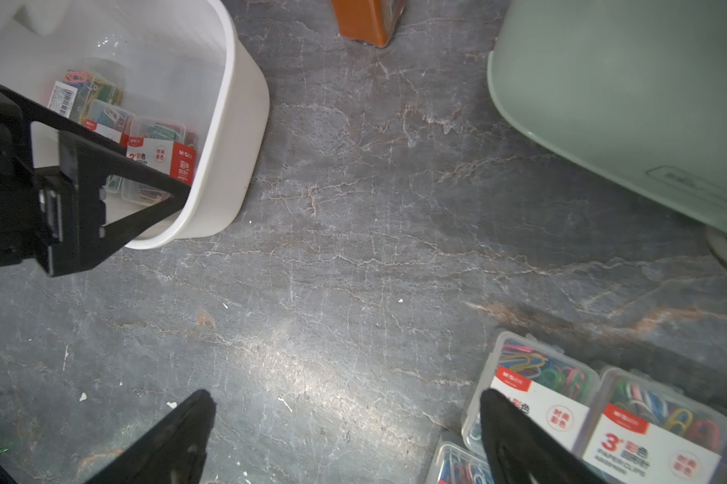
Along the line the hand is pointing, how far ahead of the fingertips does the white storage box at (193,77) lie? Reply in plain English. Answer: That'd be 22.0 cm.
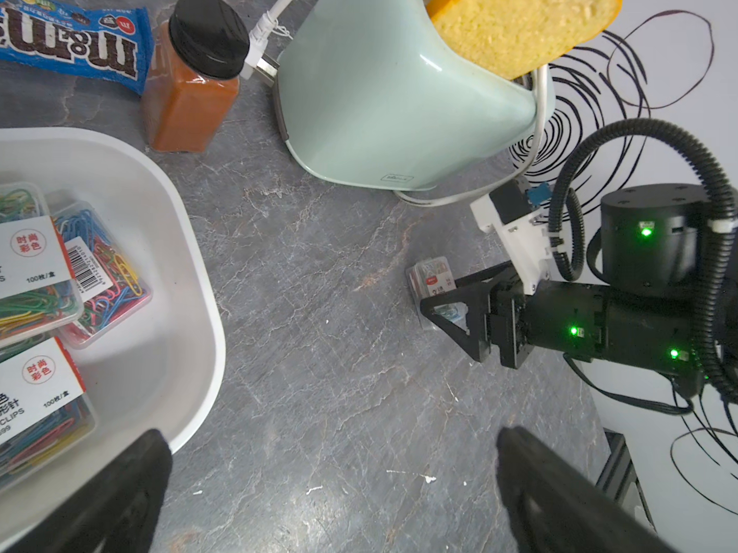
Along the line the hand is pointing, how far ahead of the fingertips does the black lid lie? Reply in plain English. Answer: That'd be 15.9 cm.
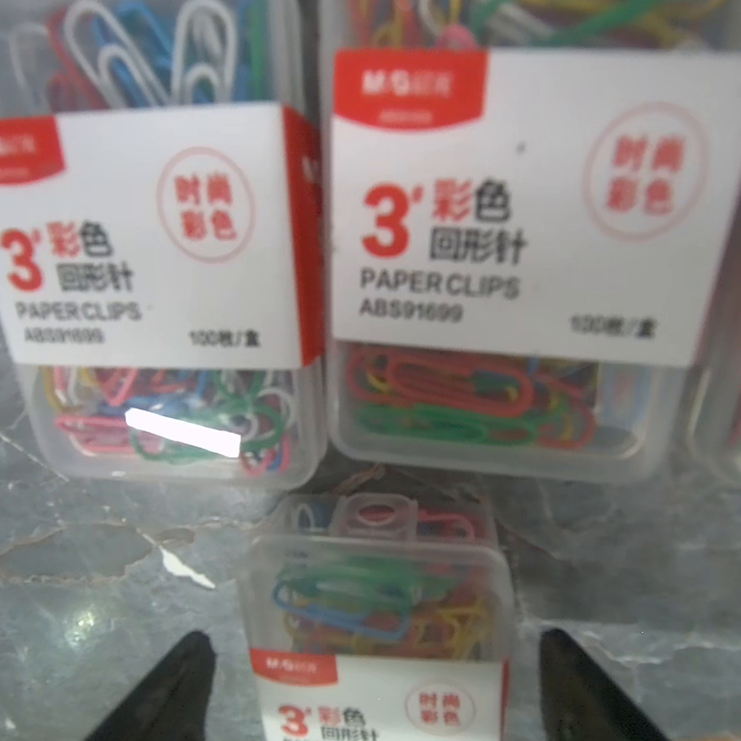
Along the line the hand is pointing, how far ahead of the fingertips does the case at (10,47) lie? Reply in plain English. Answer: That'd be 1.2 cm.
